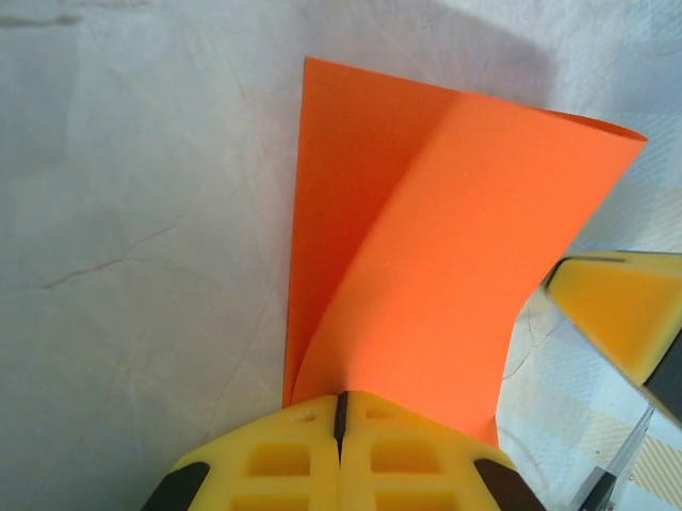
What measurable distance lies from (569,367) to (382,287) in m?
0.170

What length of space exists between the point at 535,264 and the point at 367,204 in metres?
0.082

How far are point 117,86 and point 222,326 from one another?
3.5cm

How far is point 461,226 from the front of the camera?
0.096m

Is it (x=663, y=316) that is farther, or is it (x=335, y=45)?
(x=663, y=316)

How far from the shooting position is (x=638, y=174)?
18.7 cm

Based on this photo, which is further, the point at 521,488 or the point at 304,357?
the point at 304,357

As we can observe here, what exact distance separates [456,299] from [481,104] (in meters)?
0.047

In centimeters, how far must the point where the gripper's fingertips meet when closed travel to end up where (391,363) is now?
1.7

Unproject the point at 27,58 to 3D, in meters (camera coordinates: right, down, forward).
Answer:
(-0.029, -0.019, 0.040)

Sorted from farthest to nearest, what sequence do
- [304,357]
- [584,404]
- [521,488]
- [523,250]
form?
[584,404], [523,250], [304,357], [521,488]

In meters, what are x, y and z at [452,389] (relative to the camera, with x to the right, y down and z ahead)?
(0.034, 0.039, 0.122)

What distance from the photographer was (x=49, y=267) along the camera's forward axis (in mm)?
46

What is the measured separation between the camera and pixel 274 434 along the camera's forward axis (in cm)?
7.1

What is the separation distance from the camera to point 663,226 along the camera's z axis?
0.840 ft

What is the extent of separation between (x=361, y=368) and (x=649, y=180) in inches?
7.73

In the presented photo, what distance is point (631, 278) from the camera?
125mm

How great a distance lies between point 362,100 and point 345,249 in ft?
0.083

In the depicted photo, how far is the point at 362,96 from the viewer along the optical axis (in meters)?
0.066

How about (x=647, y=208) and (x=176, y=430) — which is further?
(x=647, y=208)

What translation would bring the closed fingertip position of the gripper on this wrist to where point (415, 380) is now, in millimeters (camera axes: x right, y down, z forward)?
(20, -4, 14)

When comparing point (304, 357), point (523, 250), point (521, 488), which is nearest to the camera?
point (521, 488)

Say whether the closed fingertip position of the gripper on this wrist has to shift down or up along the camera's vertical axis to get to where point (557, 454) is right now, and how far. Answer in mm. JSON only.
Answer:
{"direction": "down", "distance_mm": 83}

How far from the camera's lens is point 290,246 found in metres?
0.068

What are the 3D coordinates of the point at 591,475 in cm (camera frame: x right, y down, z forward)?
(23.1, 19.7, 37.2)

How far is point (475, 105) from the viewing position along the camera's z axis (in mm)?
84

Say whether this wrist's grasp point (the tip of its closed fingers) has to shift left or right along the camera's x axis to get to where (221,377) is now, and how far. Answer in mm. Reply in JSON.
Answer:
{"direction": "left", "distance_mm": 19}
